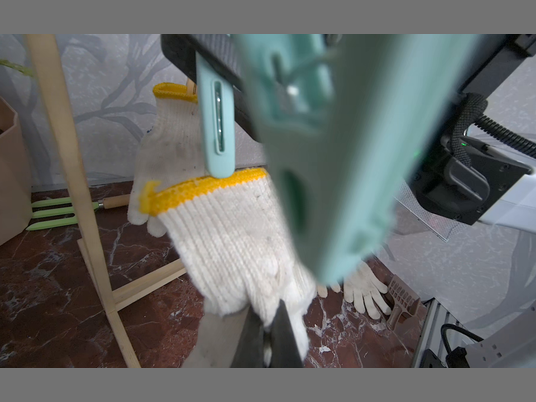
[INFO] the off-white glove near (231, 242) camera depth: 3.5 in
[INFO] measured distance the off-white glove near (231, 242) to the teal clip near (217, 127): 1.9 in
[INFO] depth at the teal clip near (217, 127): 3.4 in
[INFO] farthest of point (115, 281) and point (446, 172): point (115, 281)
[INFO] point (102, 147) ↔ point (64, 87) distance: 16.9 in
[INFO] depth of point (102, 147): 18.4 in
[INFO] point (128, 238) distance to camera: 16.4 in
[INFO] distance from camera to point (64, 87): 5.0 in
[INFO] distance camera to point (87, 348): 11.4 in
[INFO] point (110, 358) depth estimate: 11.5 in
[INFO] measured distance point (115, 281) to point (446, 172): 18.9 in
